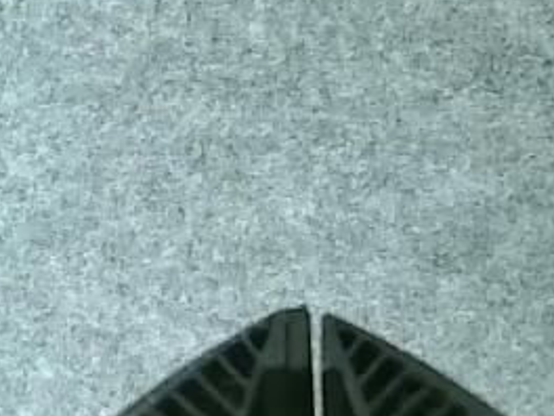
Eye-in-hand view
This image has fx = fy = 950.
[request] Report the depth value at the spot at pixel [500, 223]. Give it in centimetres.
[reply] 26.0 centimetres
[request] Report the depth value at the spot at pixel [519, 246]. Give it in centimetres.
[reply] 25.7 centimetres
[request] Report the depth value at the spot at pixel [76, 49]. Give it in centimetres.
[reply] 31.1 centimetres
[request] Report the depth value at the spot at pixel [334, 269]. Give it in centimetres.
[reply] 27.6 centimetres
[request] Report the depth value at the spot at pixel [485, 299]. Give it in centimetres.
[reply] 26.0 centimetres
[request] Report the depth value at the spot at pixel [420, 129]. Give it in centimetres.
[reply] 26.9 centimetres
